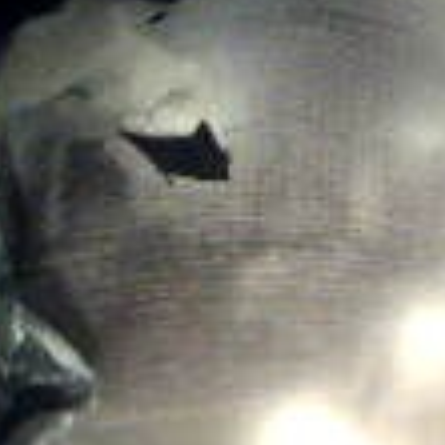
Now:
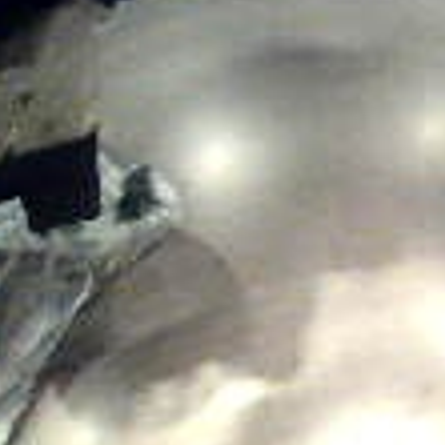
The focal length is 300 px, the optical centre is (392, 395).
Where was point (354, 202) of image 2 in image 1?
out of view
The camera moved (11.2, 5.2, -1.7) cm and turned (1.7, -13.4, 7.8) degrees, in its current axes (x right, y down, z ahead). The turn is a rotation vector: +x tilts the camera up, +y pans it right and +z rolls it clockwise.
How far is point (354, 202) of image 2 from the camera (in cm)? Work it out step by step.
Same point in image 1: out of view, so can't triangulate
Depth: about 15.3 cm
